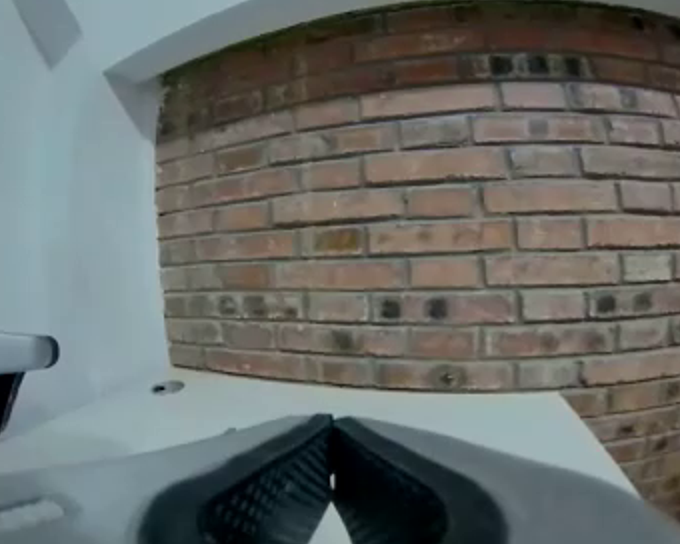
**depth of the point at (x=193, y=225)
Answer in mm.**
Around 601 mm.

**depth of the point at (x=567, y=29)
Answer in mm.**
Around 388 mm.

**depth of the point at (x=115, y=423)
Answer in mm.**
Around 387 mm.

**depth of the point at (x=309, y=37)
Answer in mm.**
Around 510 mm.

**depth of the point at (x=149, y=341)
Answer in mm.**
Around 597 mm.

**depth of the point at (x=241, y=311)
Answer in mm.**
Around 581 mm.

